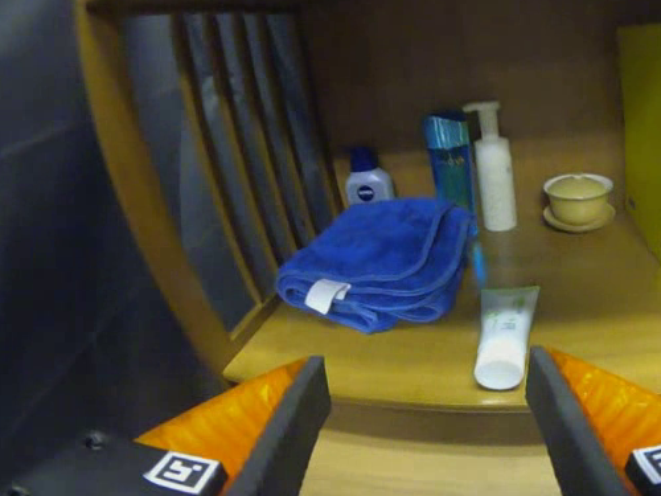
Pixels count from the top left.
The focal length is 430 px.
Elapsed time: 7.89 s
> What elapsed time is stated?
7.89 s
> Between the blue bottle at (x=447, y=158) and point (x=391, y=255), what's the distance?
17.9 cm
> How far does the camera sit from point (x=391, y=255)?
43.2 cm
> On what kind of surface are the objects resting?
A wooden shelf.
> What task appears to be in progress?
Possibly picking up an item from the shelf.
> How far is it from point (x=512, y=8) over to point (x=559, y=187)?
28.4 cm
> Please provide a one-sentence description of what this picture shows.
A gripper with orange and dark fingers faces a wooden shelf holding a folded blue towel, several bottles, a white tube, and a small pale cup on a saucer.
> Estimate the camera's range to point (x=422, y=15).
49.8 cm
